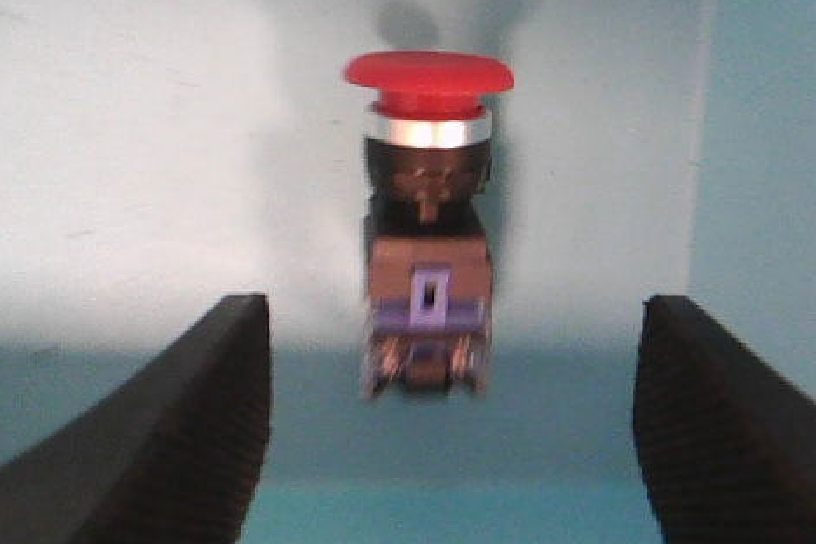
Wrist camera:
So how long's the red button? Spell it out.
four centimetres
